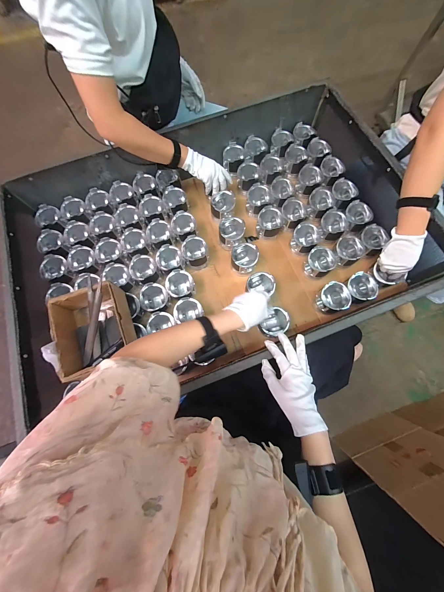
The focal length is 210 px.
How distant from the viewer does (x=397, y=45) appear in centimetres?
161.9

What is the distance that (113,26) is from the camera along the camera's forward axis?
46.5 centimetres

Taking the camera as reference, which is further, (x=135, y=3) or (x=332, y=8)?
(x=332, y=8)

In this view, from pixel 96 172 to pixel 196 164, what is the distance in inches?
13.09

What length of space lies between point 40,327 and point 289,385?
2.051 ft

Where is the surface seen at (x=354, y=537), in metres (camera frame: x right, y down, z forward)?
(0.190, 0.347, 0.309)

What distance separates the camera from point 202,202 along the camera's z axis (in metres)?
0.791

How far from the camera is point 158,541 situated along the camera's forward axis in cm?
13.8

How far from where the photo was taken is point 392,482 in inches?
26.71

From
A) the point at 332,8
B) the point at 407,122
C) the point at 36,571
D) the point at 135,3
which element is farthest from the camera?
the point at 332,8

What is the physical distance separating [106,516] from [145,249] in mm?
651

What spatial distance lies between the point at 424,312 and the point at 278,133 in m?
1.131

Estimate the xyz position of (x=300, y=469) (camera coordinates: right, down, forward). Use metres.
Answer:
(0.121, 0.265, 0.328)

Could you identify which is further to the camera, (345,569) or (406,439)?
(406,439)

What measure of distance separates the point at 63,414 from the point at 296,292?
25.29 inches

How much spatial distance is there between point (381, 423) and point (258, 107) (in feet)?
4.277

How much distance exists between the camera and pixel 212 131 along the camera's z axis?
70.5 cm

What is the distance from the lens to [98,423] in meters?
0.214

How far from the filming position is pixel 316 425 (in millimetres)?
365

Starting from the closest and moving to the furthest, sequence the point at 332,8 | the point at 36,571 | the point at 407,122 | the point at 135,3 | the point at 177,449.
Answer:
the point at 36,571
the point at 177,449
the point at 135,3
the point at 407,122
the point at 332,8

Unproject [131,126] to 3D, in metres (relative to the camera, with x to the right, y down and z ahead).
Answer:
(-0.223, -0.417, 0.531)

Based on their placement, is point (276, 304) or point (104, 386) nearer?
point (104, 386)

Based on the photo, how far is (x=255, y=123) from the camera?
2.403 ft
